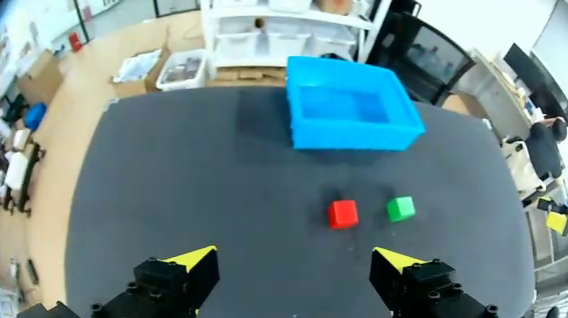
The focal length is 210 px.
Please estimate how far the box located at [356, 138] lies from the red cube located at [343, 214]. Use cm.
12.6 centimetres
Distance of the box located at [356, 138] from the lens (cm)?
32.1 centimetres
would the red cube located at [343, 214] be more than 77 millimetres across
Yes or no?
No
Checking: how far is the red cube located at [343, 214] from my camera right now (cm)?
26.6 centimetres
